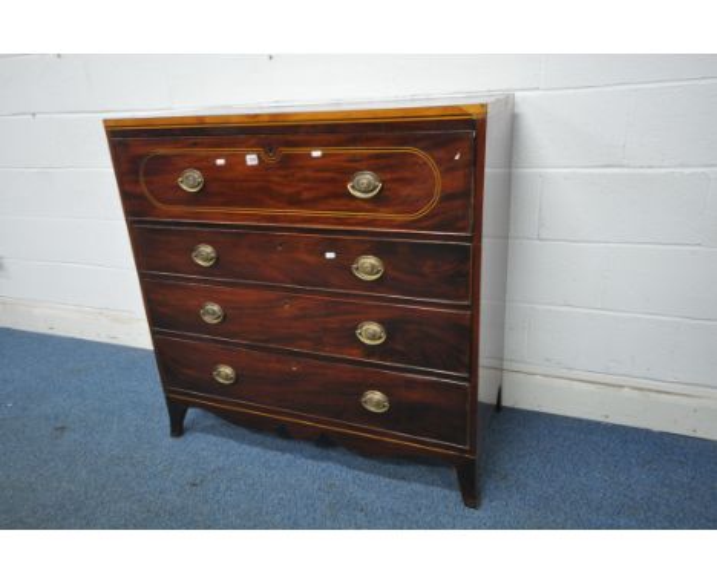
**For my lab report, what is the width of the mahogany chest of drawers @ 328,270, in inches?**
38.5 inches

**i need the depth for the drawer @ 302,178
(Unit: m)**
1.836 metres

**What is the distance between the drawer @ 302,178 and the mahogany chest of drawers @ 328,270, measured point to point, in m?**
0.263 metres

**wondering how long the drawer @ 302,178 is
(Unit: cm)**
93.2 centimetres

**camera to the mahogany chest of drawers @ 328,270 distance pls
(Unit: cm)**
191.8 centimetres

